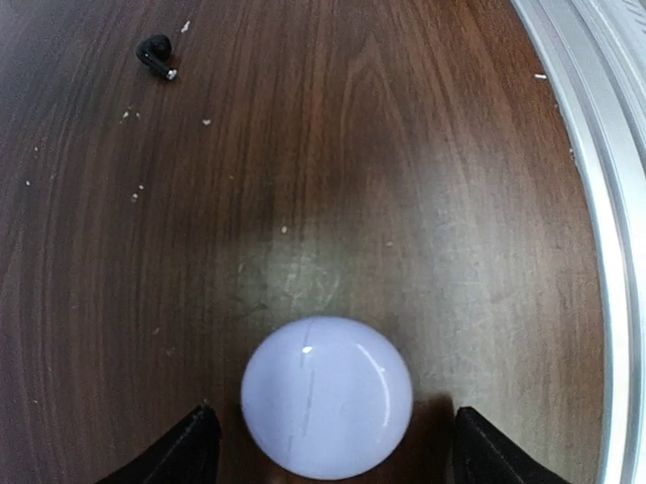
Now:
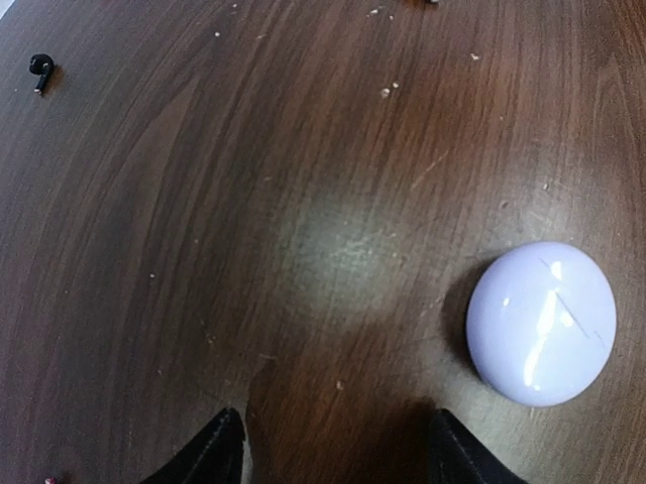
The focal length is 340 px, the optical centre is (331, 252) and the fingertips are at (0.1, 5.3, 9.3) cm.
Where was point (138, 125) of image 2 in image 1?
out of view
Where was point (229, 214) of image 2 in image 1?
[60, 341]
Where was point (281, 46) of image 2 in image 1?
[65, 182]
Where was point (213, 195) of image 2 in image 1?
[49, 329]
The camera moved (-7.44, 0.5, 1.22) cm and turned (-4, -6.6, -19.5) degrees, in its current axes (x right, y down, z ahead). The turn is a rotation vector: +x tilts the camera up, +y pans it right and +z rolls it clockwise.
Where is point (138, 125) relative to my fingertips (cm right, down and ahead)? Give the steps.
Match in image 1: out of view, so can't triangulate
Depth by eye ≈ 13.1 cm
Right of the camera ≈ -8.8 cm
Down from the camera ≈ -5.8 cm
Offset = (right, down, depth) - fingertips = (-8.8, -5.8, 13.1) - (0.1, 5.3, 9.3) = (-8.9, -11.1, 3.8) cm
Between the fingers? no
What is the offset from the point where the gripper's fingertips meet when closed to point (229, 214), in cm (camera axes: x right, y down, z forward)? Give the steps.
Match in image 1: (60, 341)
Lens distortion: too large to triangulate
Depth by eye ≈ 11.6 cm
Right of the camera = (x - centre x) · depth / focal length = (229 - 331) · 11.6 / 340 = -3.5 cm
Down from the camera = (y - centre y) · depth / focal length = (214 - 252) · 11.6 / 340 = -1.3 cm
Offset = (right, down, depth) - fingertips = (-3.5, -1.3, 11.6) - (0.1, 5.3, 9.3) = (-3.6, -6.6, 2.3) cm
Between the fingers? no
